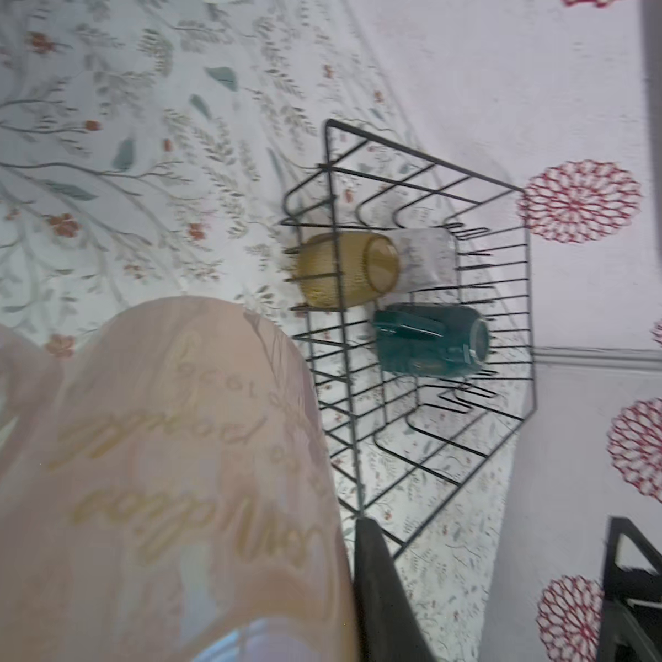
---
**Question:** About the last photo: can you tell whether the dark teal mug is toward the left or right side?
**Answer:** right

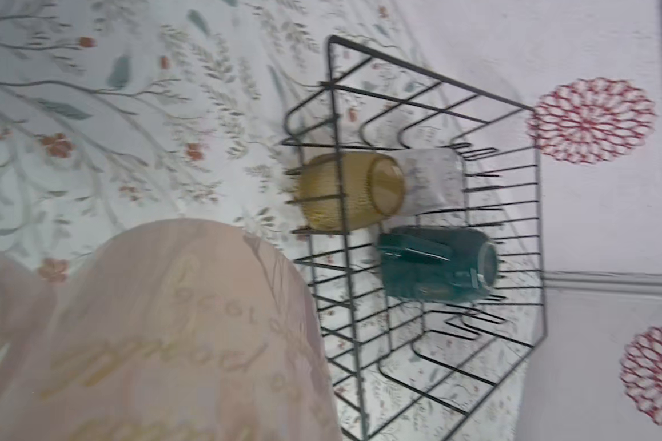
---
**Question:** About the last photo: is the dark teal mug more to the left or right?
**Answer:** right

